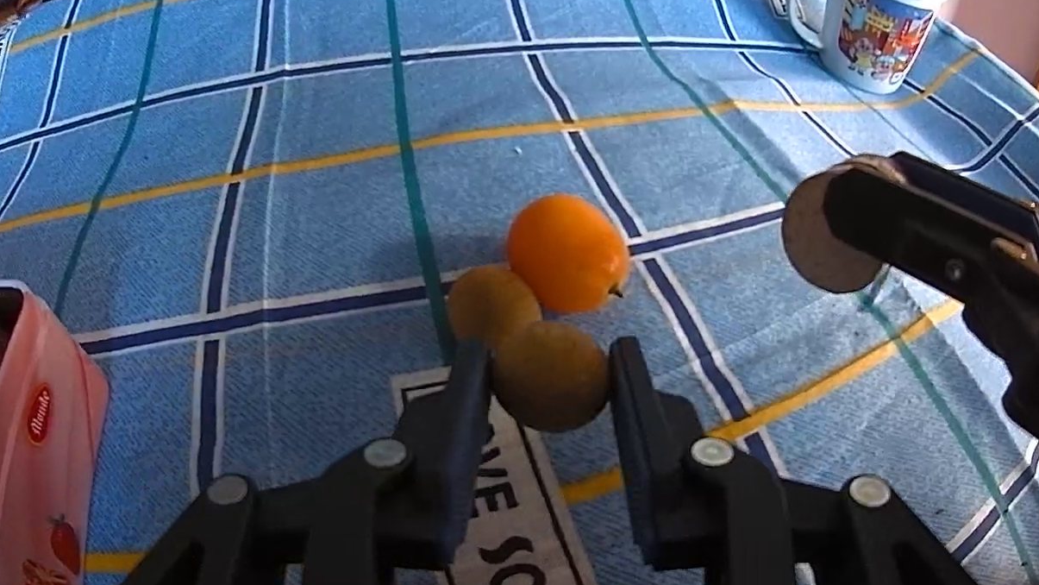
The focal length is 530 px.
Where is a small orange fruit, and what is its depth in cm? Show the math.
Pixel: (566, 250)
Edge pixels: (527, 206), (607, 299)
Apparent size = √((607 - 527)² + (299 - 206)²) = 123 px
Physical size ≈ 3.7 cm
Distance from the camera = focal length · physical size / apparent size = 530 · 3.7 / 123 = 15.9 cm
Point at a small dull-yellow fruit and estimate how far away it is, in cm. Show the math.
Pixel: (547, 367)
Edge pixels: (550, 322), (550, 430)
Apparent size = 430 - 322 = 108 px
Physical size ≈ 2.4 cm
Distance from the camera = focal length · physical size / apparent size = 530 · 2.4 / 108 = 11.8 cm
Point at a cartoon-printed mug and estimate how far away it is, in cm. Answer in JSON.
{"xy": [882, 5], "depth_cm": 29.0}
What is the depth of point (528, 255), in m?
0.155
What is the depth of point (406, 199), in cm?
20.1
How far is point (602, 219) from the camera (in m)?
0.165
